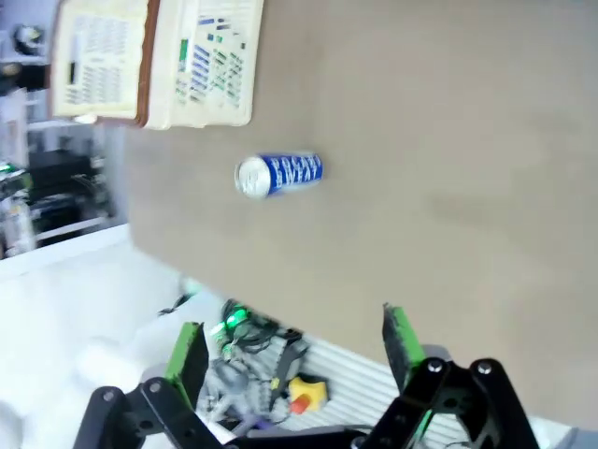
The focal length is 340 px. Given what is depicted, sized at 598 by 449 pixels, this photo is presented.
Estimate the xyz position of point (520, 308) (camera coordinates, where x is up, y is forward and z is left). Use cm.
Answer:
(-10.0, 36.3, -29.4)

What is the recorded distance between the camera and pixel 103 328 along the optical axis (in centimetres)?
161.7

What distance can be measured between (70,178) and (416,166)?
2.82 metres

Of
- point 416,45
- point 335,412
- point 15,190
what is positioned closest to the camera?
point 416,45

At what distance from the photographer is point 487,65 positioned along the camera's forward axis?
318 millimetres

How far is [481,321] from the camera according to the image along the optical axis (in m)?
0.40

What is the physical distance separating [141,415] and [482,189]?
403 mm

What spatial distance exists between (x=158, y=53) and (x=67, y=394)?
25.42 inches

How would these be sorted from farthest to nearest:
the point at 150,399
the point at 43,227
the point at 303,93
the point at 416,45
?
the point at 43,227, the point at 303,93, the point at 416,45, the point at 150,399

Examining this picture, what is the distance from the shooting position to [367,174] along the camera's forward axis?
43.9 cm

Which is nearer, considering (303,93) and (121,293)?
(303,93)

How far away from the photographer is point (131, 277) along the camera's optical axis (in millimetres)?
1741

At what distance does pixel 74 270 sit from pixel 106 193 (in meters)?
1.59

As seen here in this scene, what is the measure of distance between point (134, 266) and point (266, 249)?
147.8cm

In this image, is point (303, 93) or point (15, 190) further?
point (15, 190)

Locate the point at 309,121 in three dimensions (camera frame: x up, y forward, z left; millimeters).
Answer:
(158, 463, -19)

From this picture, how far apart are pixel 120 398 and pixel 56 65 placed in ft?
2.30

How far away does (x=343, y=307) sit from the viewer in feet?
1.69

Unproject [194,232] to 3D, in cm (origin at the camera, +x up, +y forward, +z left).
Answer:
(-0.1, 66.0, 20.6)

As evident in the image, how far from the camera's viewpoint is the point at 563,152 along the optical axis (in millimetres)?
294

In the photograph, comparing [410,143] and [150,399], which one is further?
[410,143]

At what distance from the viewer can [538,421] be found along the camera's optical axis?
451mm

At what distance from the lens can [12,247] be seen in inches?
90.03
